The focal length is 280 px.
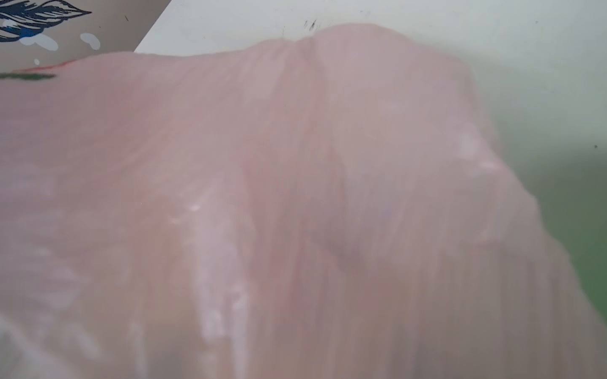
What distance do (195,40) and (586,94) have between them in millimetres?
419

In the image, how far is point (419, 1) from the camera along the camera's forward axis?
305 millimetres

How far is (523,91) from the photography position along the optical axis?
0.252 metres

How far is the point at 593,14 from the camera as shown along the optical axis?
0.259 metres

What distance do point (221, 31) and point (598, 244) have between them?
16.67 inches

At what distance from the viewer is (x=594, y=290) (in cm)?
20.2

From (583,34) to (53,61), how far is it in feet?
2.001

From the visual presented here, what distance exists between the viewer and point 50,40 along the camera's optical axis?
1.208 feet

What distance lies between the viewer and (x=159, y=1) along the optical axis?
465mm

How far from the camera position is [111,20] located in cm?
41.8

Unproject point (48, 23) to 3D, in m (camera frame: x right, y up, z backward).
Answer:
(-0.337, 0.206, -0.360)

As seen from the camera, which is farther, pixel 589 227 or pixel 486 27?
pixel 486 27

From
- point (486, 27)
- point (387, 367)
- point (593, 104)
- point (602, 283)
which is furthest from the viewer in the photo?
point (486, 27)

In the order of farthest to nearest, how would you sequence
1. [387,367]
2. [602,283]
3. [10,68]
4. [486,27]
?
1. [10,68]
2. [486,27]
3. [602,283]
4. [387,367]

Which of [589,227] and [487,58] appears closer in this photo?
[589,227]

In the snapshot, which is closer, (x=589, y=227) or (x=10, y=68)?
(x=589, y=227)

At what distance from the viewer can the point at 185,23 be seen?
38.8cm

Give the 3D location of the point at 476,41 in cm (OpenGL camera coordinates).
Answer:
(16.7, 13.5, -27.6)

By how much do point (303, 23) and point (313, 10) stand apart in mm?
20

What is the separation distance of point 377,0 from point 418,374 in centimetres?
34.9

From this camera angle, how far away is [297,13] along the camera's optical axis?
342mm

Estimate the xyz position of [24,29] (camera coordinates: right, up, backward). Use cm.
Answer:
(-35.3, 19.0, -34.3)

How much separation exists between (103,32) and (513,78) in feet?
1.749
